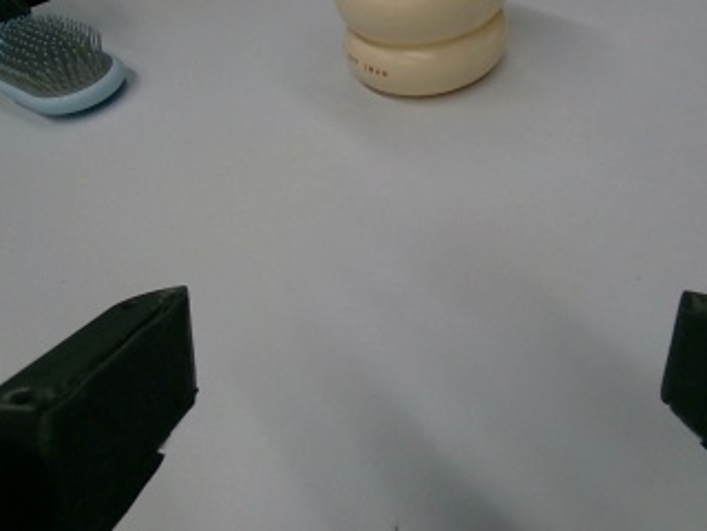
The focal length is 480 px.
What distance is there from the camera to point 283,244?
0.779 feet

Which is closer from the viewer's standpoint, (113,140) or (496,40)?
(496,40)

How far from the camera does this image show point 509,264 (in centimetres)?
20.5

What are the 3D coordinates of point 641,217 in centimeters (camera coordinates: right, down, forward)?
(12.9, -2.1, 20.8)

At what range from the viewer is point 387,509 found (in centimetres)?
15.5

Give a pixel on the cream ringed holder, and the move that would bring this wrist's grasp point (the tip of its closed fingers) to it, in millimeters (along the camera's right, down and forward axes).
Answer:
[423, 36], offset (23, -129, 144)

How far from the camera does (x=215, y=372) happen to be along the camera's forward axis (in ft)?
0.657

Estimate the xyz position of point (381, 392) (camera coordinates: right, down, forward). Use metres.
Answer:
(0.011, 0.048, 0.181)

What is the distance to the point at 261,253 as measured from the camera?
9.32 inches

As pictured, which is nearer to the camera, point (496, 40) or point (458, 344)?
point (458, 344)

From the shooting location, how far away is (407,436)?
6.62 inches

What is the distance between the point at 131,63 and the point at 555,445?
1.316ft

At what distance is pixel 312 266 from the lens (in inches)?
8.88

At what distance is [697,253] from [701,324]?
143 millimetres

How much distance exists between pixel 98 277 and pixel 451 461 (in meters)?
0.192

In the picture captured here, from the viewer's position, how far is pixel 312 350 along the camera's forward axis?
0.198 metres

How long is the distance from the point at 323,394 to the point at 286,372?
0.019 meters

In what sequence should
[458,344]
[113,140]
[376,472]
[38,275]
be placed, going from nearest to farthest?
[376,472] < [458,344] < [38,275] < [113,140]
